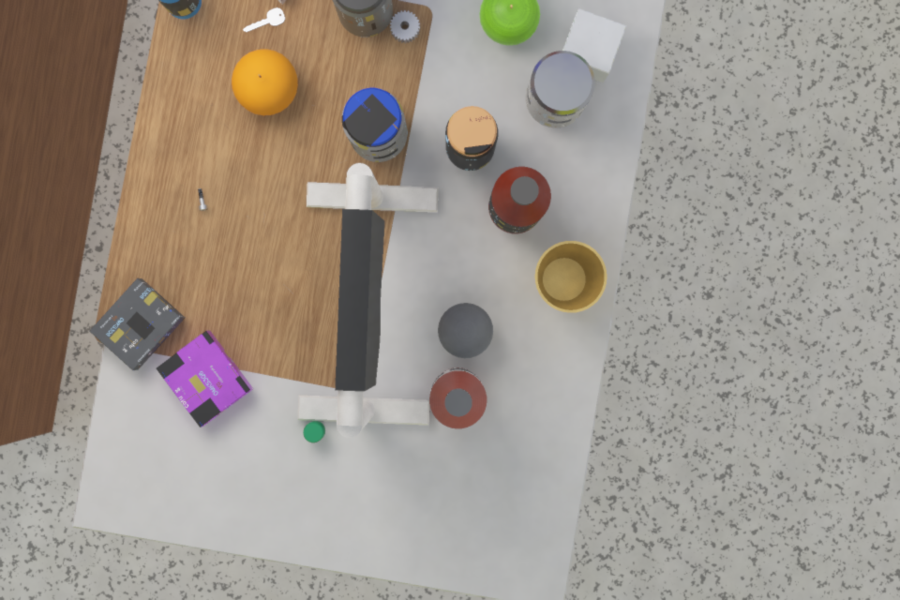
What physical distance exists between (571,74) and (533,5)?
114mm

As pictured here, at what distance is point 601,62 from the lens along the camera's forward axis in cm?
154.8

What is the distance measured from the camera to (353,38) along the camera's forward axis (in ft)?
5.279

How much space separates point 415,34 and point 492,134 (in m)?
0.204

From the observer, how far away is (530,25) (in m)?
1.555

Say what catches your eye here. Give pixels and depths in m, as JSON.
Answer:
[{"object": "gear", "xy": [402, 21], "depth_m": 1.591}, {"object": "jar", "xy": [471, 138], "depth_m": 1.469}]

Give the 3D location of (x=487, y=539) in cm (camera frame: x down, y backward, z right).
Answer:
(29.2, -159.9, 4.5)

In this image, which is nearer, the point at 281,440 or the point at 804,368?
the point at 281,440

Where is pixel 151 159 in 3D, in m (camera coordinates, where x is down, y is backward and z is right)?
(-0.172, -1.606, -0.366)

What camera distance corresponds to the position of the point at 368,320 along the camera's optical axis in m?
1.364

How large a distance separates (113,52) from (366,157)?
110.0 cm

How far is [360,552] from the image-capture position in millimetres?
1598

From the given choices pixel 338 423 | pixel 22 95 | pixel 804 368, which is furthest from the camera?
pixel 804 368

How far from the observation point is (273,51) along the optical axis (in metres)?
1.558

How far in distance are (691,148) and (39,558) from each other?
58.17 inches

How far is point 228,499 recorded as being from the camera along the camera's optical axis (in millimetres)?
1599

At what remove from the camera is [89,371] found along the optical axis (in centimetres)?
251.4
